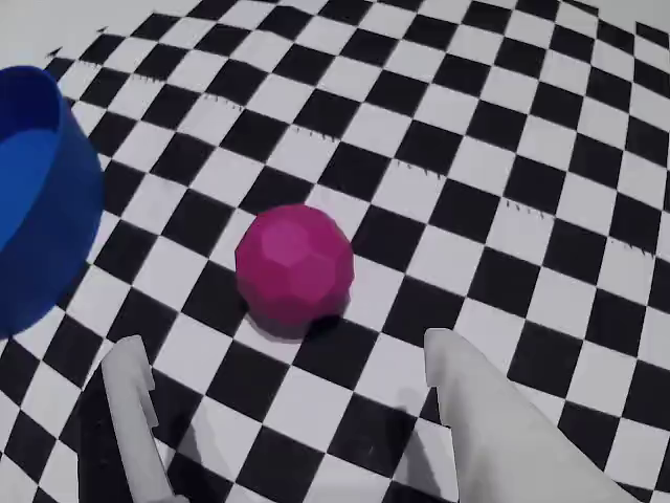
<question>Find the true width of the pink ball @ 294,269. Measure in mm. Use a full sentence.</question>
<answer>Edge to edge, the pink ball @ 294,269 spans 33 mm.</answer>
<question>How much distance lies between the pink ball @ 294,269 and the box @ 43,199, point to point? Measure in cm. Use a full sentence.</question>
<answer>In the real scene, the pink ball @ 294,269 and the box @ 43,199 are separated by 8.4 cm, point to point.</answer>
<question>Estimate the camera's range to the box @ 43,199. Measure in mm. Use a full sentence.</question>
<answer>Along the camera's viewing axis, the box @ 43,199 is 148 mm out.</answer>
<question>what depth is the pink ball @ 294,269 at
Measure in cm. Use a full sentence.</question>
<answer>The camera is separated from the pink ball @ 294,269 by 14.7 cm.</answer>
